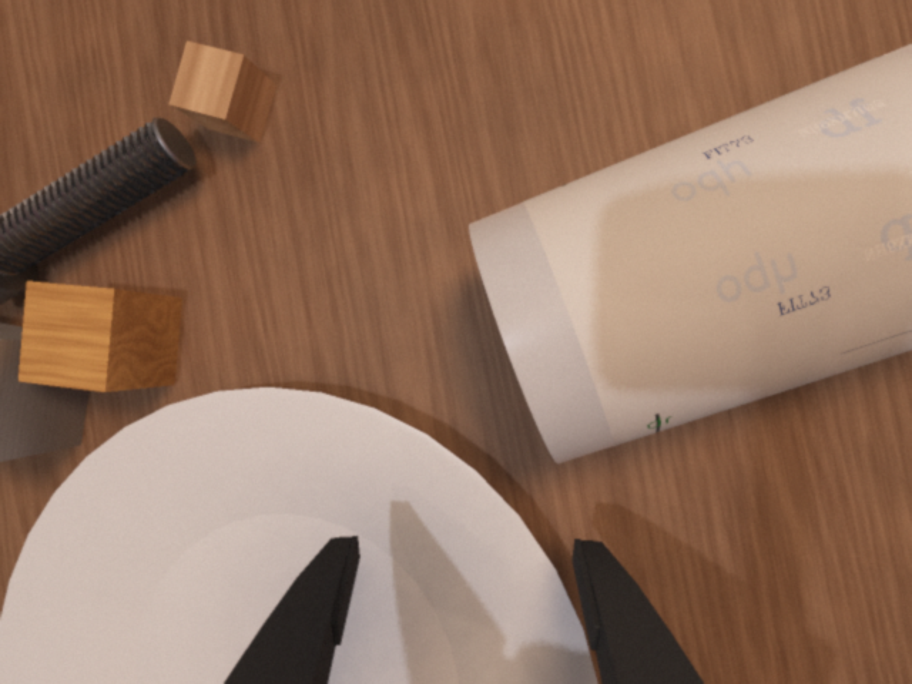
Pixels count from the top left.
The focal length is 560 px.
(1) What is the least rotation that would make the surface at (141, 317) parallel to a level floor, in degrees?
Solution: 90 deg
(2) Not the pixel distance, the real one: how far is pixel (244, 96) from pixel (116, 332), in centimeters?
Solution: 9 cm
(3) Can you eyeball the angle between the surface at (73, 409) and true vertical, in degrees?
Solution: 0 deg
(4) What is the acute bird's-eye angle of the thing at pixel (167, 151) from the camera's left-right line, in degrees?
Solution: 26 deg
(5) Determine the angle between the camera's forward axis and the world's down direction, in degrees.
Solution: 10 deg
